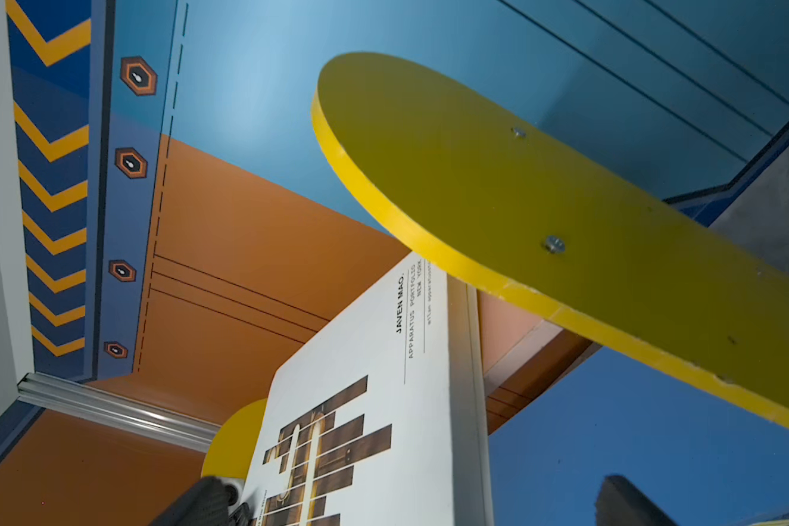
Input: distance gripper fingertips→the white book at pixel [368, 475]?
A. 3 in B. 5 in
Output: B
